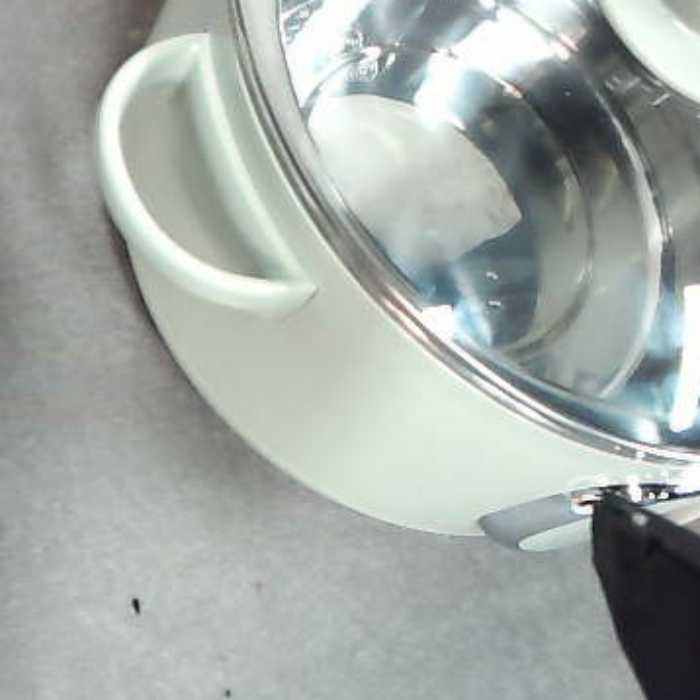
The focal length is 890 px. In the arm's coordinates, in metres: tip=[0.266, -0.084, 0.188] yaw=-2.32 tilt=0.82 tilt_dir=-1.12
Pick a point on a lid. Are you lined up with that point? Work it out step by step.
Lid: at (661, 268)
Where the gripper would land if lowered straight down: (96, 631)
Gap right in the image ≈ 0.194 m
Gap up in the image ≈ 0.131 m
Image right, in the arm's axes = (cos(yaw), sin(yaw)) = (cos(-2.32), sin(-2.32)) = (-0.681, -0.732)
Image up, in the arm's axes = (-sin(yaw), cos(yaw)) = (0.732, -0.681)
Move = gap right × image right + gap up × image up = 0.194 × (-0.681, -0.732) + 0.131 × (0.732, -0.681) = (-0.036, -0.231) m
Goal = tip + move = (0.266, -0.084) + (-0.036, -0.231) = (0.230, -0.315) m
Distance to move = √((-0.036)² + (-0.231)²) = 0.234 m
Lined up (within 0.02 m)? 0.234 ≥ 0.02, so no
